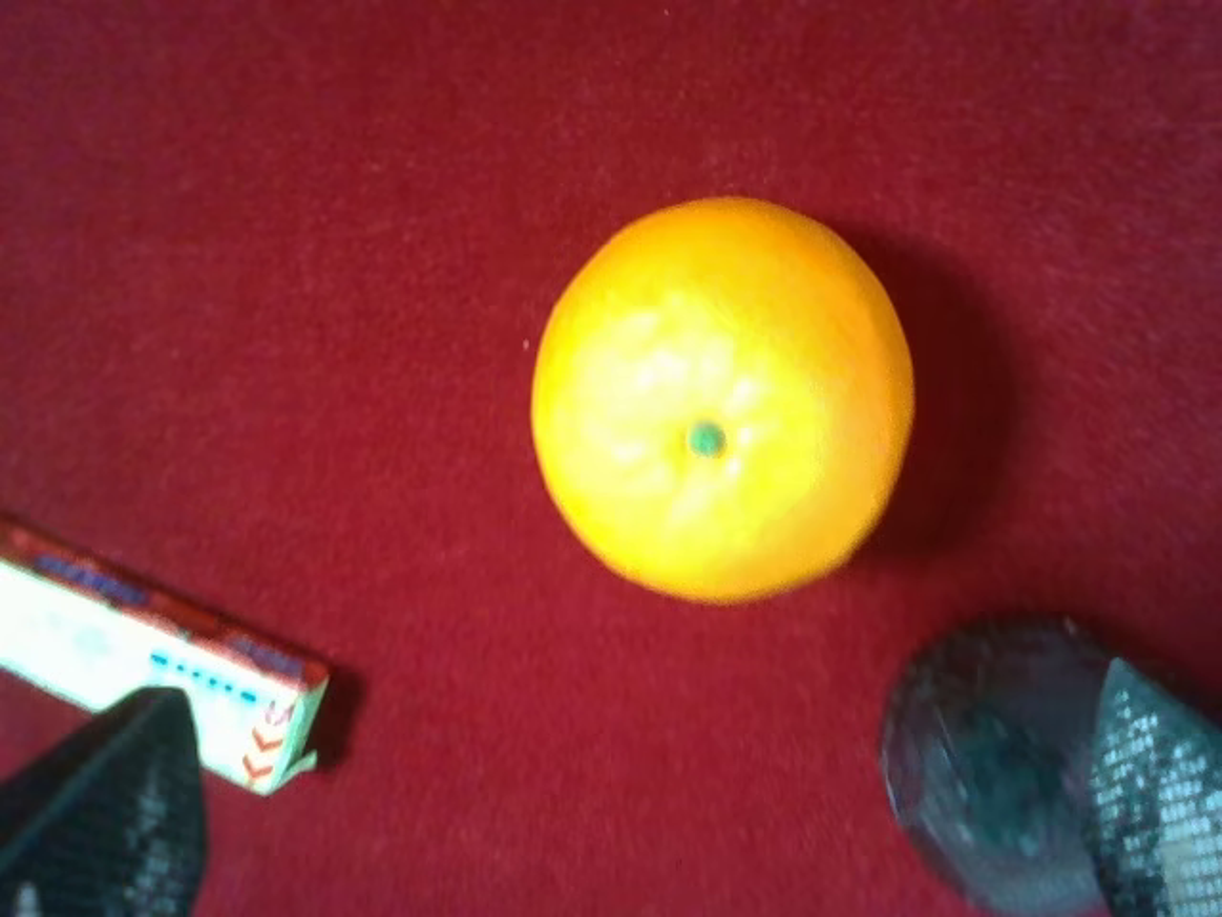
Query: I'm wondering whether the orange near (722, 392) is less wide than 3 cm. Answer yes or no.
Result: no
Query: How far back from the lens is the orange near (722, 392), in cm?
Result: Approximately 20.0 cm.
